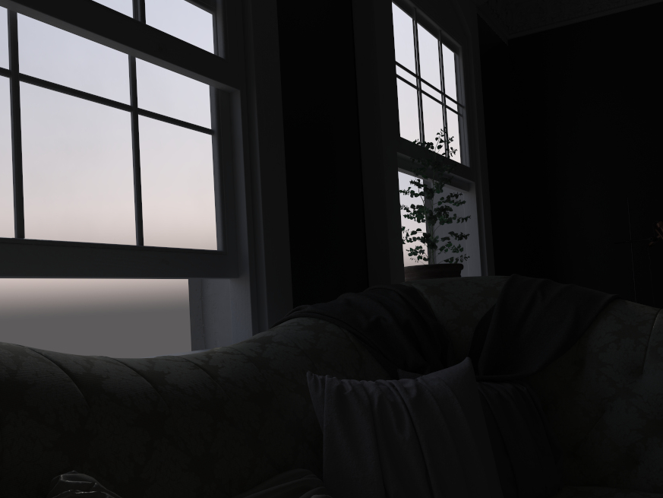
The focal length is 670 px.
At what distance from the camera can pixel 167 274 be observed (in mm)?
2255

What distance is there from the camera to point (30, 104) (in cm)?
190

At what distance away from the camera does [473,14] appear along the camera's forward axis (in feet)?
17.1

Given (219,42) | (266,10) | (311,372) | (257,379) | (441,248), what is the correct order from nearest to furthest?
(257,379), (311,372), (219,42), (266,10), (441,248)

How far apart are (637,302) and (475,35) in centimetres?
272

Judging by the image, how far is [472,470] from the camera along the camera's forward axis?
1.64 metres

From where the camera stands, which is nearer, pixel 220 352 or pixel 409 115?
pixel 220 352

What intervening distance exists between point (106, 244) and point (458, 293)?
1.19m

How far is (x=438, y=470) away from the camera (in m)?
1.61

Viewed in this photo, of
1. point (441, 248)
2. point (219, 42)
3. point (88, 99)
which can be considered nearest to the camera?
point (88, 99)

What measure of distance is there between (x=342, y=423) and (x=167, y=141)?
4.05 ft

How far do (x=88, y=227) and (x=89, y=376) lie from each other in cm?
87

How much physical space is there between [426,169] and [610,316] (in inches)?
76.6

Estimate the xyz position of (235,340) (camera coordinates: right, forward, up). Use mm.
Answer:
(-369, 2573, -352)

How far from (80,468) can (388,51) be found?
3.12 meters

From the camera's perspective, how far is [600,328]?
7.35 ft

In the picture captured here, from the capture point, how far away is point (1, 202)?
180 cm

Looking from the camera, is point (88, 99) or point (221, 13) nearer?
point (88, 99)

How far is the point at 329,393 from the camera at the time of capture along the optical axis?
1661 millimetres

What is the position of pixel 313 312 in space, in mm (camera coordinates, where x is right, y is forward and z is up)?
(-58, 2148, -204)

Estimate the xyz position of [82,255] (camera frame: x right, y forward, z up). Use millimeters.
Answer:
(-723, 1967, -20)

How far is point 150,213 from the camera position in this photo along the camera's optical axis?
2.25m

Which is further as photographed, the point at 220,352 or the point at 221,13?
the point at 221,13
